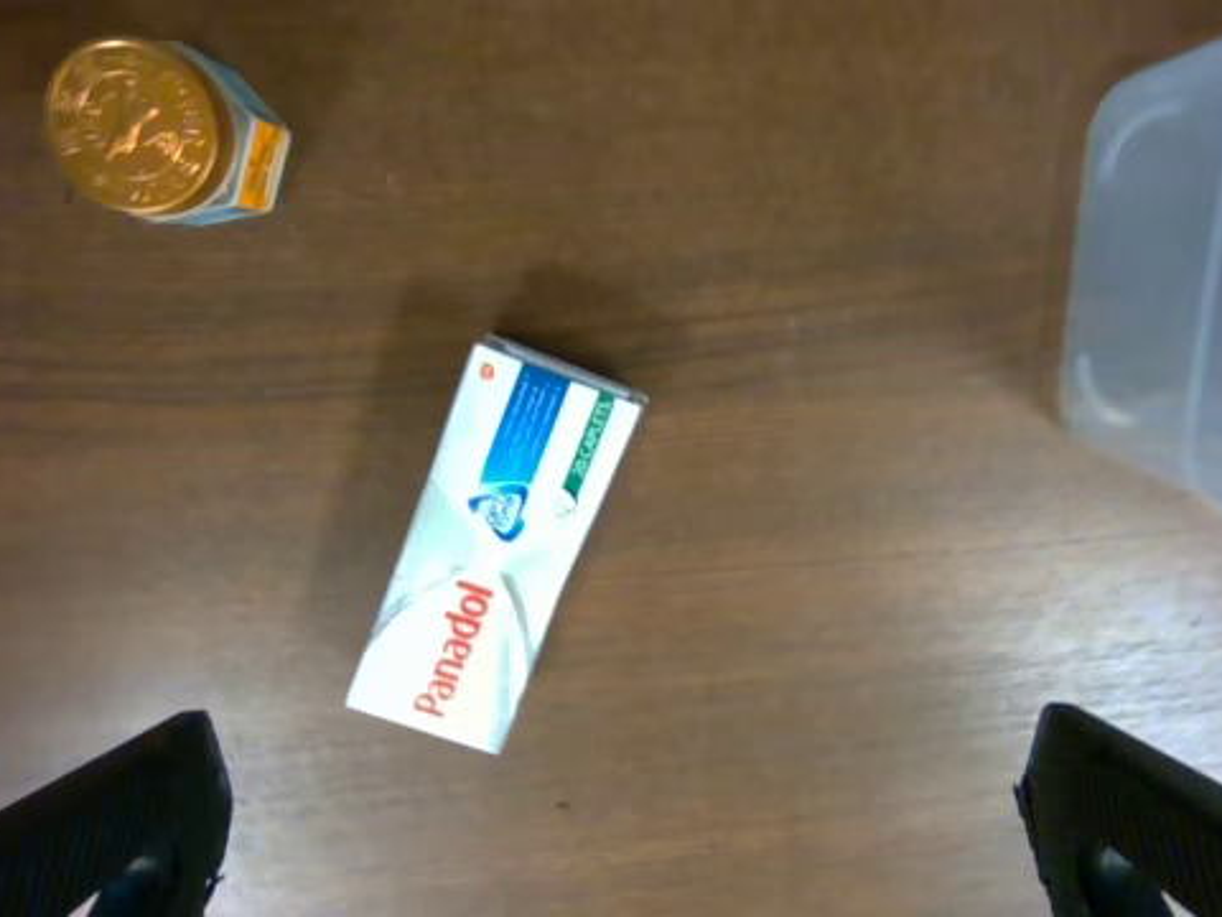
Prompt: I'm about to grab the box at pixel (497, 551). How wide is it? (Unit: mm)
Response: 48 millimeters

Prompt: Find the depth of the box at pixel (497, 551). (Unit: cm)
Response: 24.1 centimeters

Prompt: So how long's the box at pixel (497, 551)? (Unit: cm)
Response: 12.2 centimeters

